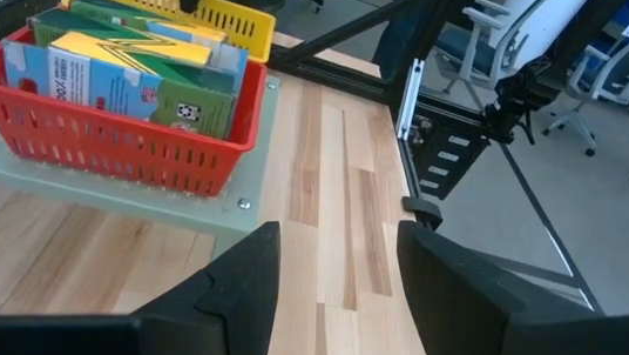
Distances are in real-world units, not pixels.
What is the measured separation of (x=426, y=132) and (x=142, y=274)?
2.080ft

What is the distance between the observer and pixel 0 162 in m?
0.222

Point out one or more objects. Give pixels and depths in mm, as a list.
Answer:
- red basket [107, 148]: 221 mm

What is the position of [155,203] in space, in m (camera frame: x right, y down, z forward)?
(-0.100, 0.017, 0.237)

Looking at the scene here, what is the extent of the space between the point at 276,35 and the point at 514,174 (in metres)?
2.381

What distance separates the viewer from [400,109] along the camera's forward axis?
0.713 m

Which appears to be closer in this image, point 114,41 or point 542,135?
point 114,41

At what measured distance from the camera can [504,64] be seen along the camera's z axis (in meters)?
2.442

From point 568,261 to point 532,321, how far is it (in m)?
2.466

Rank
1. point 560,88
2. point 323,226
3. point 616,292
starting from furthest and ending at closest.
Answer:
point 616,292
point 560,88
point 323,226

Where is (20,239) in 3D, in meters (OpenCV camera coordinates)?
(-0.261, 0.055, 0.331)

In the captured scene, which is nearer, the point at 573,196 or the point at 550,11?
the point at 550,11

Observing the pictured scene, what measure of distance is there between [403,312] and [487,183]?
2280mm

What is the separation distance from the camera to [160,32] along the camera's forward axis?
246mm

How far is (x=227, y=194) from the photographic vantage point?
0.861 ft

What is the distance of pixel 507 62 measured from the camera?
8.096 ft

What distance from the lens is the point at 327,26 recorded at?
3447mm

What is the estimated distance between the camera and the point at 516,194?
8.110 feet
